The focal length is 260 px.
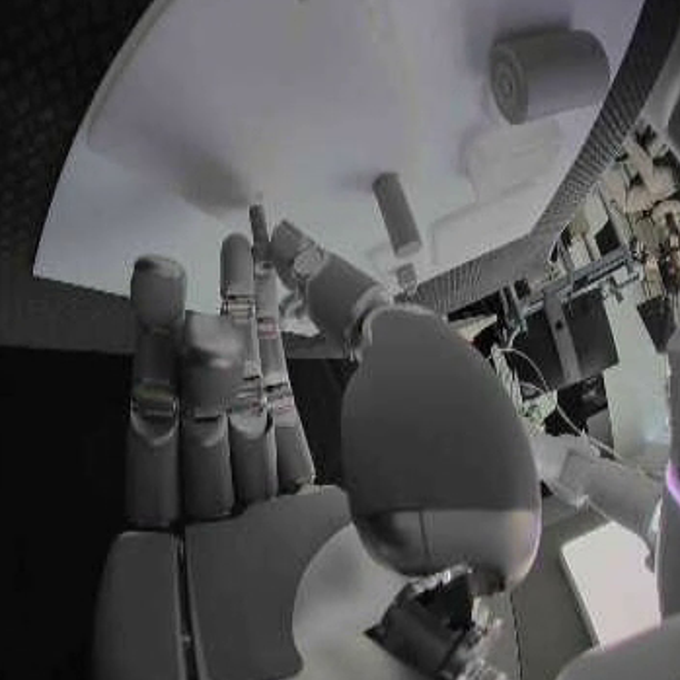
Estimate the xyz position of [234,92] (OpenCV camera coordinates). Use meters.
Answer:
(-0.039, -0.077, 0.078)

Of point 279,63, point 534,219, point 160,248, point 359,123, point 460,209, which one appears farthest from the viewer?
point 534,219

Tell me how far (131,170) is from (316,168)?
0.093 meters

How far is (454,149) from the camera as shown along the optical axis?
14.5cm

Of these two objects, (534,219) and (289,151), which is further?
(534,219)

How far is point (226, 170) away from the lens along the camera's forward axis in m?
0.109

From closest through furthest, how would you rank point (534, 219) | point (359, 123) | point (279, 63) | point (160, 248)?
point (279, 63) → point (359, 123) → point (160, 248) → point (534, 219)

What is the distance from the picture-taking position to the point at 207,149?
0.094m

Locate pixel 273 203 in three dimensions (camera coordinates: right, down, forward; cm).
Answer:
(-3.8, -6.4, 14.2)

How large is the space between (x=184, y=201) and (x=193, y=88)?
0.055 m

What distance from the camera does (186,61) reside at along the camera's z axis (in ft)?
0.195

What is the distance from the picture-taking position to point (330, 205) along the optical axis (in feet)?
0.532

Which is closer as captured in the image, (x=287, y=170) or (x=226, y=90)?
(x=226, y=90)

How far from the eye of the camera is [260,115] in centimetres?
9.2

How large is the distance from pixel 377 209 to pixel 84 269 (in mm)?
205

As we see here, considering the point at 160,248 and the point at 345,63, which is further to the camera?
the point at 160,248

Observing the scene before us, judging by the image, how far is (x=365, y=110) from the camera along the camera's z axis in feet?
0.348

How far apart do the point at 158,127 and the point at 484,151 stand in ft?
0.619

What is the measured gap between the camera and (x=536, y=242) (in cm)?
38.3

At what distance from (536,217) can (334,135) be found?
0.316 meters

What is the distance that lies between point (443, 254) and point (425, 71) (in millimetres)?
218

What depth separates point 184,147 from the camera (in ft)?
0.288

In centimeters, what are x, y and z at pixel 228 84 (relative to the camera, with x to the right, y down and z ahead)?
(-4.0, -7.7, 7.5)
